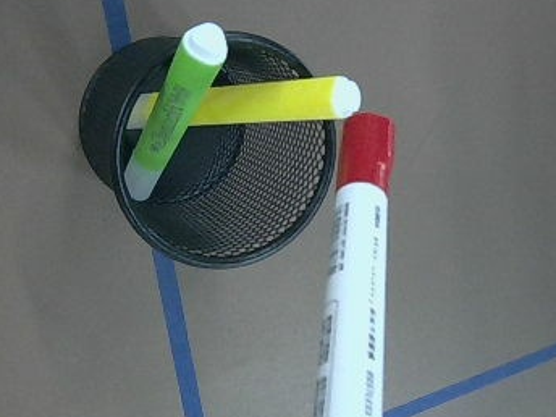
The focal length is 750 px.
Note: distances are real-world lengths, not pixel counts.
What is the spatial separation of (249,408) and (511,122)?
231 mm

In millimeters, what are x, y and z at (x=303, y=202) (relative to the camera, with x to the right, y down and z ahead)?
(11, -2, 327)

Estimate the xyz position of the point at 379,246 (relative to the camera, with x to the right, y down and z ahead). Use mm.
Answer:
(24, 9, 179)

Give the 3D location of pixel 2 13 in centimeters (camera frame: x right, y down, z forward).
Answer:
(-12.2, -8.7, 33.2)

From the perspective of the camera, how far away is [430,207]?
1.464ft

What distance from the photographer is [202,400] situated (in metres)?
0.417

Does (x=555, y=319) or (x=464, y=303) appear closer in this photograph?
(x=464, y=303)

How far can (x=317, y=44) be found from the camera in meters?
0.394

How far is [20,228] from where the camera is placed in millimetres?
357

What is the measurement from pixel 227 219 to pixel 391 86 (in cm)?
13.3

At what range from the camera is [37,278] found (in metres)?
0.366

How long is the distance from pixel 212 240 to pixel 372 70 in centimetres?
14.5

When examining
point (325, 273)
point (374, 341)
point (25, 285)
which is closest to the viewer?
point (374, 341)

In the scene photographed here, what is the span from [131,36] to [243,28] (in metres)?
0.057

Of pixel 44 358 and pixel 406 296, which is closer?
pixel 44 358

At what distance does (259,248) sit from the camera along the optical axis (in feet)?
1.053

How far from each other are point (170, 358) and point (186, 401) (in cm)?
2.9

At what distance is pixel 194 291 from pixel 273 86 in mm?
168

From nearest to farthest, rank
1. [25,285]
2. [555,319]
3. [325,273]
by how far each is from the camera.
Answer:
[25,285], [325,273], [555,319]

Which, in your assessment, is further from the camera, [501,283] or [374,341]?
[501,283]

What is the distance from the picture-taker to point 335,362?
0.527 ft

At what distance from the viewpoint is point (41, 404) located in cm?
38.1

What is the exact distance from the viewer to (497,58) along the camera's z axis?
440 millimetres
